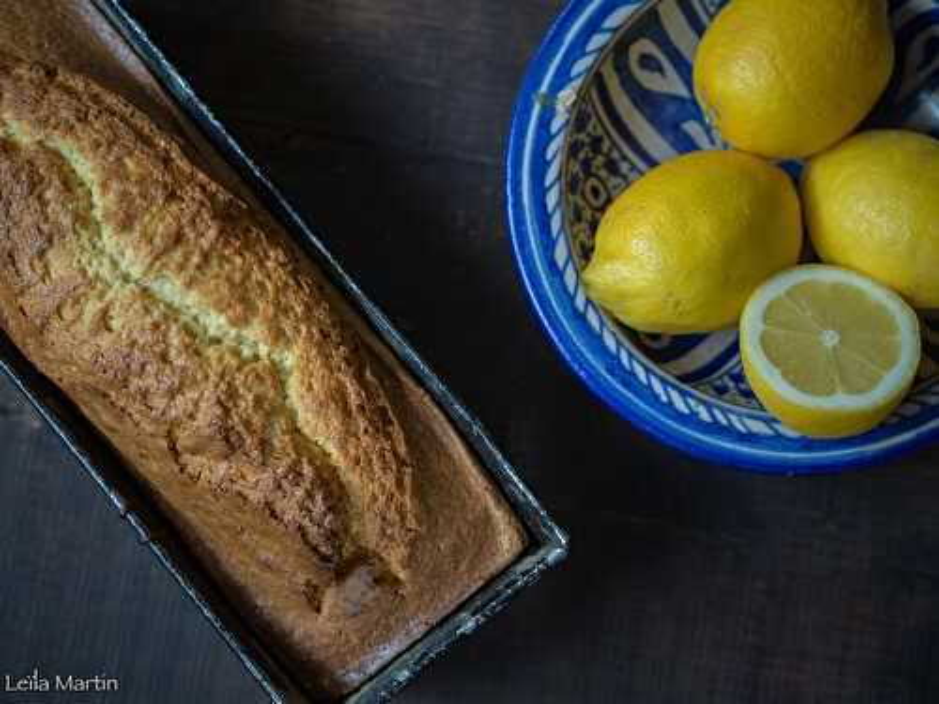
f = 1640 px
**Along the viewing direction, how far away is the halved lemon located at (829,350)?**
Around 0.571 metres

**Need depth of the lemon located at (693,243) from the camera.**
Around 0.570 metres

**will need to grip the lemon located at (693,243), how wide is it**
Around 0.061 metres

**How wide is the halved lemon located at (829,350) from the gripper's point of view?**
Around 0.063 metres

